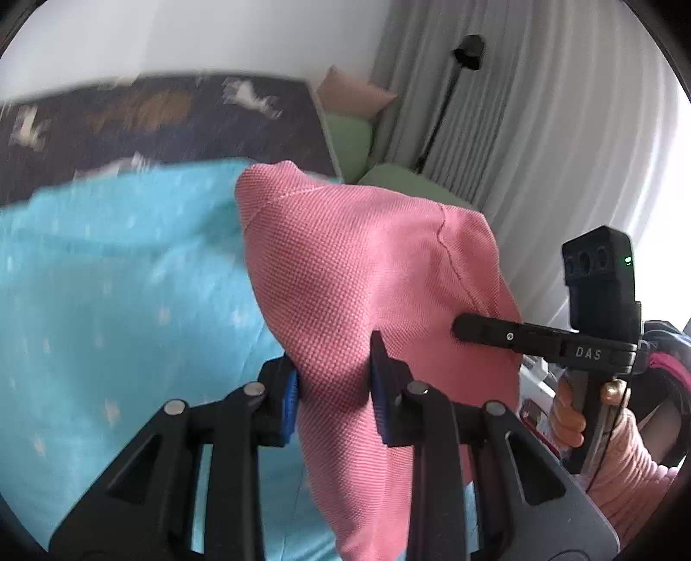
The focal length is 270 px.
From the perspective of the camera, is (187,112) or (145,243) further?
(187,112)

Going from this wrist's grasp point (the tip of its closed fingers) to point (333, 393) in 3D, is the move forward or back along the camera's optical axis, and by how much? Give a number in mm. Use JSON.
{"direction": "back", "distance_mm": 39}

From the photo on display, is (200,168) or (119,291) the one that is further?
(200,168)

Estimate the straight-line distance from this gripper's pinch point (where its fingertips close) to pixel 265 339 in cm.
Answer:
22.2

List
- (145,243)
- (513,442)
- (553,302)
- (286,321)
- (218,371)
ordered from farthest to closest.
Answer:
(553,302) → (145,243) → (218,371) → (286,321) → (513,442)

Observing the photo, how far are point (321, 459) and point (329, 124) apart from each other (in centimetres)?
123.7

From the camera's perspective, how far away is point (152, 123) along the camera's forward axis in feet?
2.08

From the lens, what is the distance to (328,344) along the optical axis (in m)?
0.09

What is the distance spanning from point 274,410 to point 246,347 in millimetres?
261

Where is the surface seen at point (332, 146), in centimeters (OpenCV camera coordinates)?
(-0.9, -53.7, 104.0)

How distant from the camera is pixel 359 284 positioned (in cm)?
10.1

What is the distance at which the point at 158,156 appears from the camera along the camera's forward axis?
2.079ft

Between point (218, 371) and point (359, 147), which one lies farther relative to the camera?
point (359, 147)

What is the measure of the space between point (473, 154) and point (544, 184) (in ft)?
1.09

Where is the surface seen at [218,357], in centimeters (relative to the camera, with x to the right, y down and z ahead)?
(-13.7, 10.0, 28.3)

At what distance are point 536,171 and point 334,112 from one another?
94.2cm

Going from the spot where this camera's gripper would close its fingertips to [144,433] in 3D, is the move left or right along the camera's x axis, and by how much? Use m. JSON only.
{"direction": "left", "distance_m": 0.052}

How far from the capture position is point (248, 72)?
86.7cm

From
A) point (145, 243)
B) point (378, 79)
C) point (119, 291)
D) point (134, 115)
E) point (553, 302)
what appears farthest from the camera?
point (378, 79)

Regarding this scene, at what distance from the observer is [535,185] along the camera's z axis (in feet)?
2.56

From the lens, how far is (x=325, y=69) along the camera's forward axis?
1092 mm

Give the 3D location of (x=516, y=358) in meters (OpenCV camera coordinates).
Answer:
(0.147, 0.069, 0.170)

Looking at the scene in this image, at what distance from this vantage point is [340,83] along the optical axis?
97.7cm

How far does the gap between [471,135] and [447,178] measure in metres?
0.23

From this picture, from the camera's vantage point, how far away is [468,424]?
61 millimetres

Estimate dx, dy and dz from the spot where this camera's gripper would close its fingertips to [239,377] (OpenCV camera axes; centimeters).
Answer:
(-10.7, 8.2, 14.0)

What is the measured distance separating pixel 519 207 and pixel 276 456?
1.12 metres
